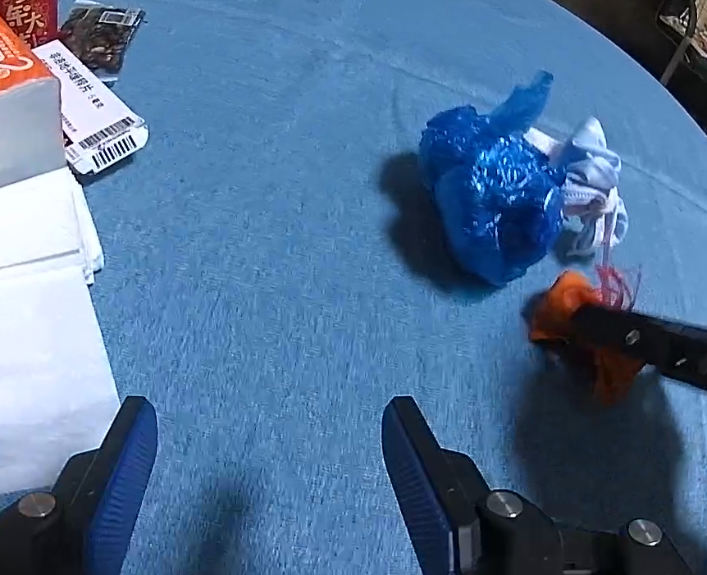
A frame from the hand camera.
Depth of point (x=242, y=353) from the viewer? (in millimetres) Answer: Approx. 197 mm.
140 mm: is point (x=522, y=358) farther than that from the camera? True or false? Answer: True.
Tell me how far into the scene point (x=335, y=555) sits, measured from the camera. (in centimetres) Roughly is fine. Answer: Approx. 16 cm.
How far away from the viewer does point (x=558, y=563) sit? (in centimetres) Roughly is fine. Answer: Approx. 6 cm.
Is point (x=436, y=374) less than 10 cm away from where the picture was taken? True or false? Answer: False.
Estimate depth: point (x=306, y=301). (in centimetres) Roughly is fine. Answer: Approx. 22 cm.
